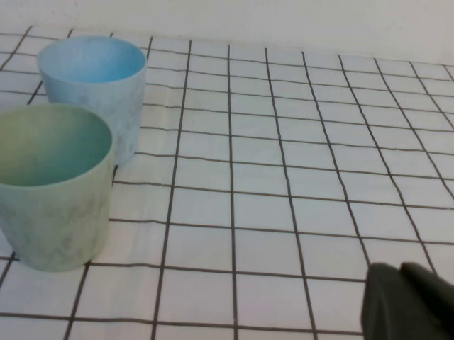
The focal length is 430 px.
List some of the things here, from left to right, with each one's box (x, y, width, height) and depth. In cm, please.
1. green cup: [0, 104, 114, 167]; 28.5 cm
2. light blue cup: [38, 36, 109, 128]; 35.6 cm

